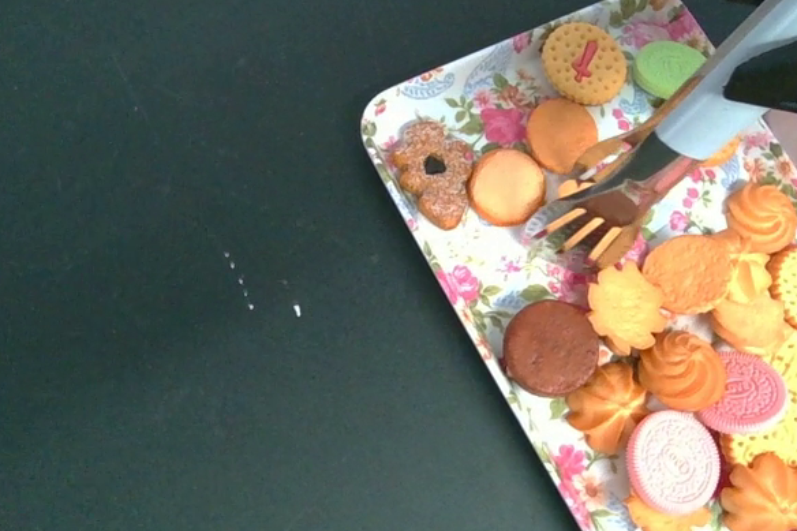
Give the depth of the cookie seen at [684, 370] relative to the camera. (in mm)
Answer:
Roughly 273 mm.
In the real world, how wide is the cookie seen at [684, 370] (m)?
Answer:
Roughly 0.037 m.
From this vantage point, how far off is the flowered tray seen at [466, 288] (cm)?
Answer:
Roughly 28.7 cm.
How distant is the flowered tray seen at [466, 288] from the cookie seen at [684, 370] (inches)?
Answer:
Roughly 4.2 in.
